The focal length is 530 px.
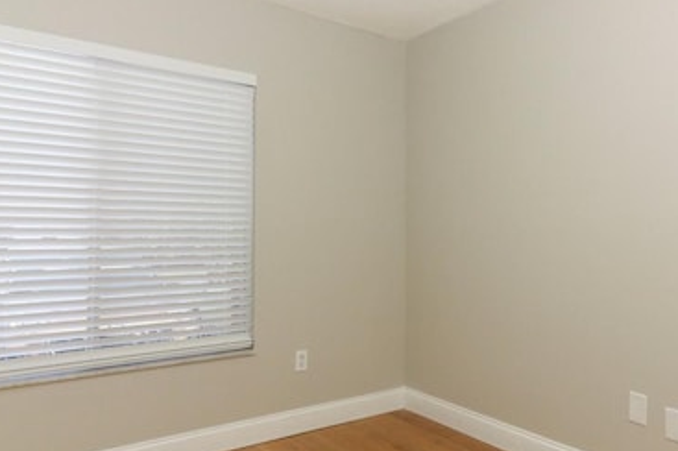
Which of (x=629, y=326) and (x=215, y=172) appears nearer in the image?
(x=629, y=326)

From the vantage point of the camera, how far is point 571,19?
8.07ft

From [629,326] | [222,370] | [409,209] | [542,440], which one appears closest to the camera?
[629,326]

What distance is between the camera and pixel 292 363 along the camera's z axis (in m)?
3.22

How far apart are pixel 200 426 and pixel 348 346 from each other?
3.11 ft

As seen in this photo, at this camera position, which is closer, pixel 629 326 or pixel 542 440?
pixel 629 326

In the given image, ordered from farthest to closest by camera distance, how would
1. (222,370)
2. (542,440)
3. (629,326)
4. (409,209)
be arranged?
(409,209) → (222,370) → (542,440) → (629,326)

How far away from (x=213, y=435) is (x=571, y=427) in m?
1.86

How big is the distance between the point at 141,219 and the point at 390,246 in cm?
152

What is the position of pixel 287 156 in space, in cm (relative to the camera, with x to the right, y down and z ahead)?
(-28, -41, 323)

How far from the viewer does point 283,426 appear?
3146 mm

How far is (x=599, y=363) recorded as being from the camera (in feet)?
7.56

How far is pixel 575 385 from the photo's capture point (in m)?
2.42

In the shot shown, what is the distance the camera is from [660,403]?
2.04 meters

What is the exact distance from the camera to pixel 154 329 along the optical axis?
9.47 feet

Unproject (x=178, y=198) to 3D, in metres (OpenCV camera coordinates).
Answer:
(-0.81, -0.14, 2.95)

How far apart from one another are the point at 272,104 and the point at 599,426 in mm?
2435

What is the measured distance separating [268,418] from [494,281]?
150 cm

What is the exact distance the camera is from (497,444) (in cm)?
281

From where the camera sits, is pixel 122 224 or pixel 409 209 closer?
pixel 122 224

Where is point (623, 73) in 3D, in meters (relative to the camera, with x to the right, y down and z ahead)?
(1.28, -0.68, 2.21)

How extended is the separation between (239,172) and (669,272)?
2255 millimetres

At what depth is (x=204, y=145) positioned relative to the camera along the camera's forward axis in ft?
9.88
